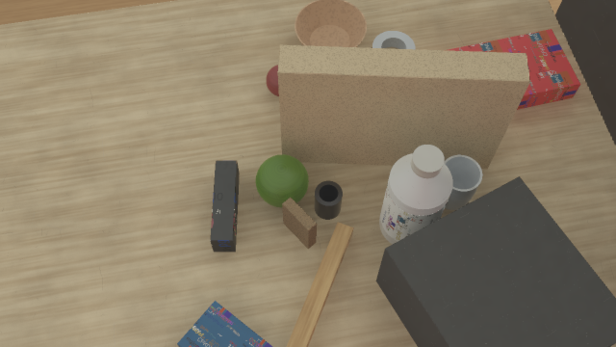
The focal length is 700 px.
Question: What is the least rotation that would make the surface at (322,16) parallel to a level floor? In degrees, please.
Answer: 54°.

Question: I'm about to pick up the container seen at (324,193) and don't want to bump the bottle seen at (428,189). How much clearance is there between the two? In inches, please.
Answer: 2 in.

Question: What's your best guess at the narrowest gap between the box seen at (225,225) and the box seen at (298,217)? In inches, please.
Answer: 2 in.

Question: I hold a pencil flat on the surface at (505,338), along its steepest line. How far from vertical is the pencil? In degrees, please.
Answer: 90°.

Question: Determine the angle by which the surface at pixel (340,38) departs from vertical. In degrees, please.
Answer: 90°.

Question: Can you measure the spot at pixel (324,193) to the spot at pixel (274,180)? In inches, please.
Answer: 3 in.

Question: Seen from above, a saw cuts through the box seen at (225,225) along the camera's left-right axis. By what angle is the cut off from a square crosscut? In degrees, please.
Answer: 1°.

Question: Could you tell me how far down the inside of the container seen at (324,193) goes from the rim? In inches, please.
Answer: 1 in.

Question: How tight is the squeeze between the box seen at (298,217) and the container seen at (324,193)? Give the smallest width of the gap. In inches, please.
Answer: 1 in.

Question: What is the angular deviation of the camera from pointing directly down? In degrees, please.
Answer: 28°.

